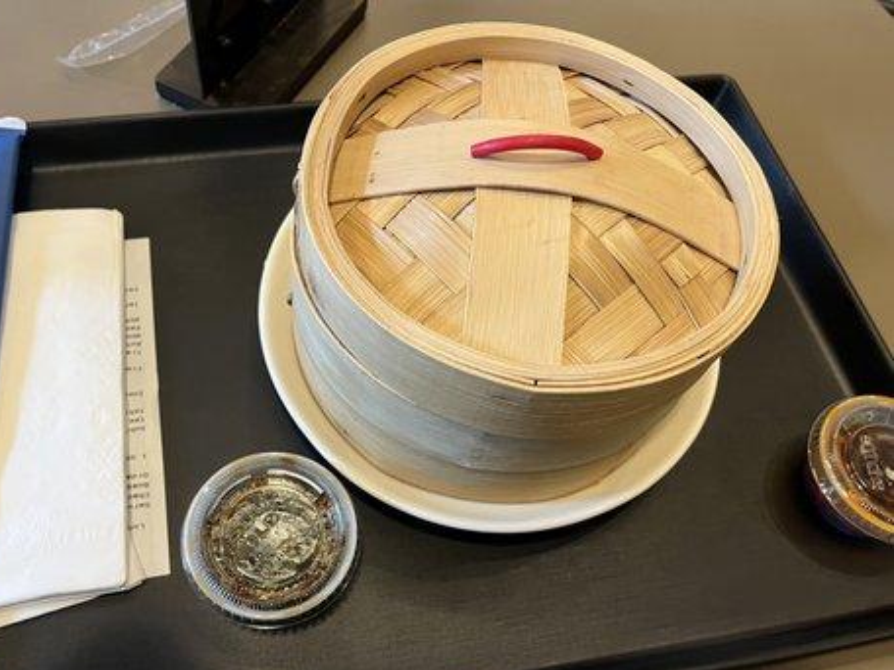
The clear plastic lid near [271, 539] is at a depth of 0.454 m.
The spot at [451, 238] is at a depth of 0.400 m.
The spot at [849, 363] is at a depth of 0.516 m.
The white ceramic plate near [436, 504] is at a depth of 0.445 m.
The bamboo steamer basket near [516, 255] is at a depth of 0.394 m.
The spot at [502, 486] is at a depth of 0.436 m.
